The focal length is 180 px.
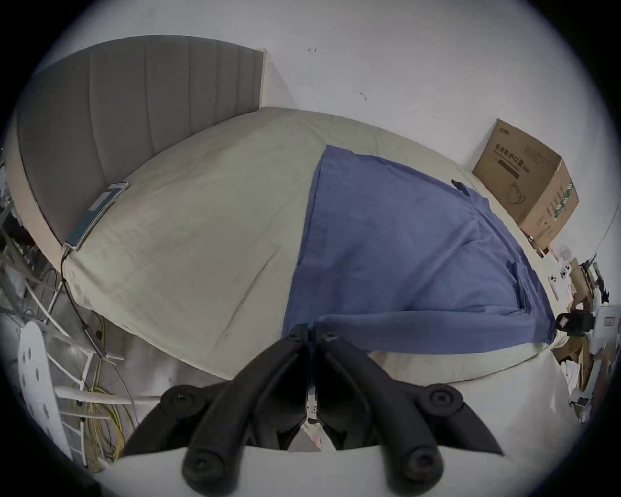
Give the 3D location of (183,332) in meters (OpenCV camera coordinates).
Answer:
(-0.102, 0.067, 0.115)

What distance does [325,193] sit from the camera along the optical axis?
0.271 meters

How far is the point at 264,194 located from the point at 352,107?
981mm

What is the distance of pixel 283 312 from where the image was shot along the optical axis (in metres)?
0.147

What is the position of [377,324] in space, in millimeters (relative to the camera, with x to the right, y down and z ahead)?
(57, 64, 143)

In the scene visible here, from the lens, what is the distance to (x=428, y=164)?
0.554m

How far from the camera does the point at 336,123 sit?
68.6 cm

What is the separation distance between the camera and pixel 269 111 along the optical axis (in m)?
0.733

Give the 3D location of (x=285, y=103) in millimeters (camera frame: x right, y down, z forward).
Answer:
(-151, -857, 850)

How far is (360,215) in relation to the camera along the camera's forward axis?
9.77 inches

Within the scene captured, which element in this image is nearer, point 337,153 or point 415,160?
point 337,153

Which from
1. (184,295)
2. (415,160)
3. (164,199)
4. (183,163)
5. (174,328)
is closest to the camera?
(174,328)

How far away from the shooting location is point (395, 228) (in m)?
0.243

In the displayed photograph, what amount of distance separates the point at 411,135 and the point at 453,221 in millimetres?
930

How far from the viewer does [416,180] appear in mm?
376

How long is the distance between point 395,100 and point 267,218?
1099mm

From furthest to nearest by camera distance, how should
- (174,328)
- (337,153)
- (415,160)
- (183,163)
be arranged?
(415,160), (337,153), (183,163), (174,328)

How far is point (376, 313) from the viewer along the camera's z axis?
157mm

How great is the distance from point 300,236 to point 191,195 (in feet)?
0.582

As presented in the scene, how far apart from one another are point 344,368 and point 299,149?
1.410 ft

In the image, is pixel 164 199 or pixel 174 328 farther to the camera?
pixel 164 199

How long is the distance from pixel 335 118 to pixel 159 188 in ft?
2.943

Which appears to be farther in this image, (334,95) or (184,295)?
(334,95)
